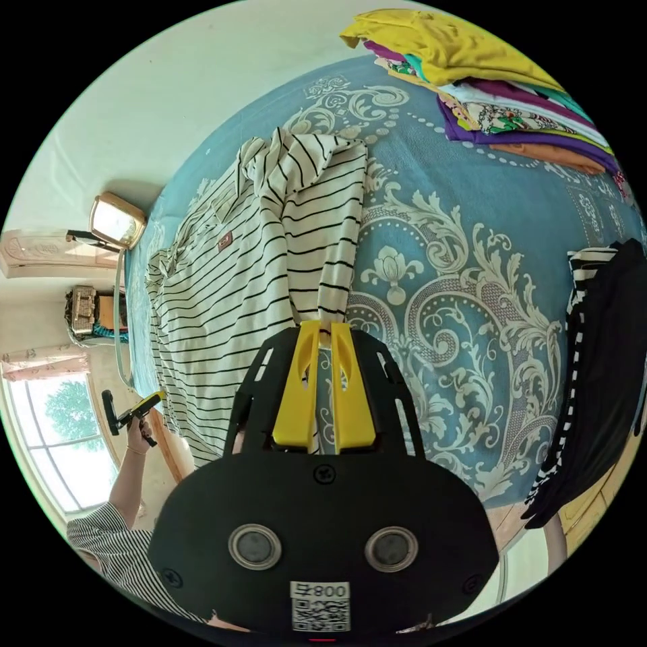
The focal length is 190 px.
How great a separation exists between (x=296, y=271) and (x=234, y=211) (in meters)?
0.27

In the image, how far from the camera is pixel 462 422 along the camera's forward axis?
19.4 cm

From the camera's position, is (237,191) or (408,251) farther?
(237,191)

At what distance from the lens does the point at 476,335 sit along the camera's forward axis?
18.9 centimetres

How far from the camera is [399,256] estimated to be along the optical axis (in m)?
0.23

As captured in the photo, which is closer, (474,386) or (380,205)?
(474,386)

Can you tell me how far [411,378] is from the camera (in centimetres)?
22.7

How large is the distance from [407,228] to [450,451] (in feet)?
1.03

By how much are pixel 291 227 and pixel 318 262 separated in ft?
0.28

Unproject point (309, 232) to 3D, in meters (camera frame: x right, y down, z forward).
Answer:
(-0.028, -0.154, 0.277)

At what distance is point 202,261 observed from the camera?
0.42 m

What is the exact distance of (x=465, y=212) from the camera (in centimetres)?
18.3

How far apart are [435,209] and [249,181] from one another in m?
0.39

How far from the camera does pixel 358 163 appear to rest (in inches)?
9.45

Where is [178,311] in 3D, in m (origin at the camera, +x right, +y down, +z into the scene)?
(-0.445, -0.055, 0.463)

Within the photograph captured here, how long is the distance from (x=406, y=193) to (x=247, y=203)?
0.32m

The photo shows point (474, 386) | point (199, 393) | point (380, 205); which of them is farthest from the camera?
point (199, 393)

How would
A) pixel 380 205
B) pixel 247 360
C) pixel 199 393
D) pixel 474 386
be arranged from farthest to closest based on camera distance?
pixel 199 393, pixel 247 360, pixel 380 205, pixel 474 386

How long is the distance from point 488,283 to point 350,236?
0.19m

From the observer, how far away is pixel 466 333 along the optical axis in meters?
0.20

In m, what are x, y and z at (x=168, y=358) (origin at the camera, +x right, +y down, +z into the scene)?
(-0.557, 0.101, 0.525)

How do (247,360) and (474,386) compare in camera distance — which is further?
(247,360)

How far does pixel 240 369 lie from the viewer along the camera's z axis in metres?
0.35
